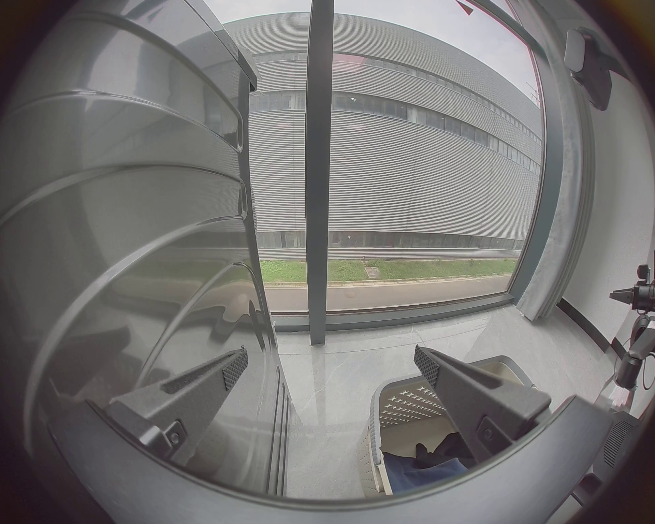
Q: What is the true 3D distance from the spot at <327, 324> to the spot at <414, 255> in inches?
A: 20.8 inches
Q: Which is the far one, the spot at <212, 344> or the spot at <376, 220>?
A: the spot at <376, 220>
Q: Let me know the depth of the spot at <327, 324>. Give it in inches.
A: 32.2 inches
Q: Need depth of the spot at <279, 319> from the camera. Give it in inches.
A: 32.5 inches
Q: How far is the spot at <212, 344> to the spot at <320, 106> in inches?
A: 22.1 inches
Q: Give me the range from the camera to the spot at <414, 255>. Give it in inches.
A: 31.1 inches
Q: Determine whether the spot at <320, 106> is located at a distance greater than 10 inches from the camera.
A: yes
Q: Judging from the image, how far is the spot at <376, 220> from the spot at <279, 319> in inches?
A: 25.0 inches
